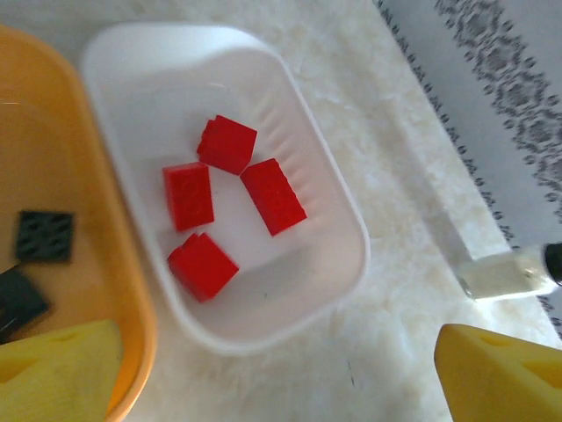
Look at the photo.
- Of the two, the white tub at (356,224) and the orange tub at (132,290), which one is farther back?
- the white tub
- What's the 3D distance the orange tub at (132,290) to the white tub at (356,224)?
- 17.3 cm
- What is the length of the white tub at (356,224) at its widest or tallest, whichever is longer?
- 24.2 cm
